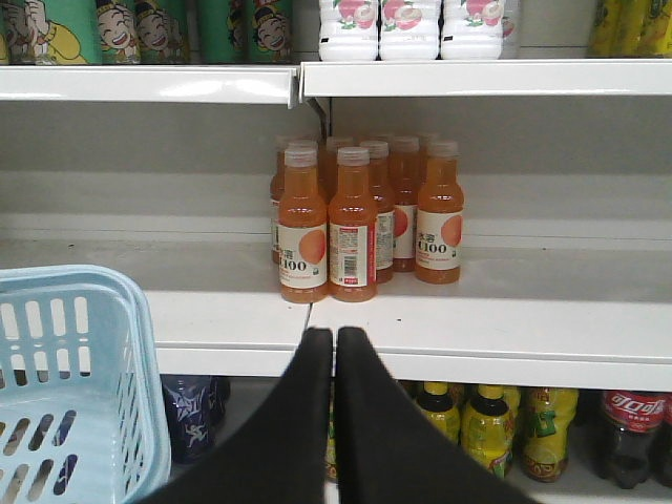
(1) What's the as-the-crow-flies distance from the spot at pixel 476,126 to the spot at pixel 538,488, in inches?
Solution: Roughly 21.6 in.
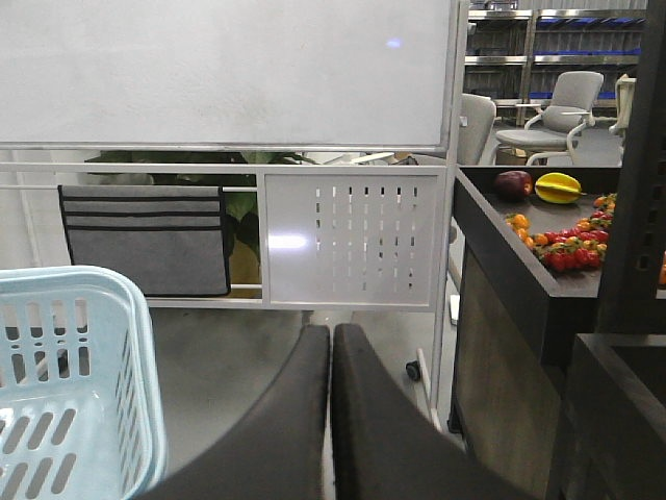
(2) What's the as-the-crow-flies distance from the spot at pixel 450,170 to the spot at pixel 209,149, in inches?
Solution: Roughly 22.1 in.
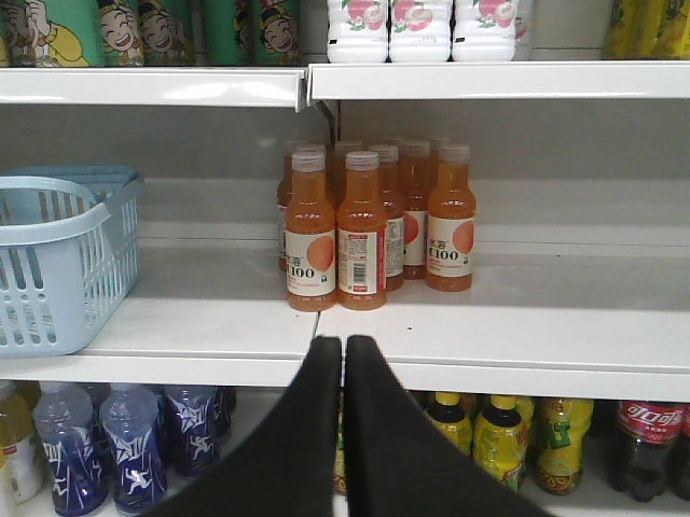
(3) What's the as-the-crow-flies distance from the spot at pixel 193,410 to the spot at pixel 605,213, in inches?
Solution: Roughly 27.4 in.
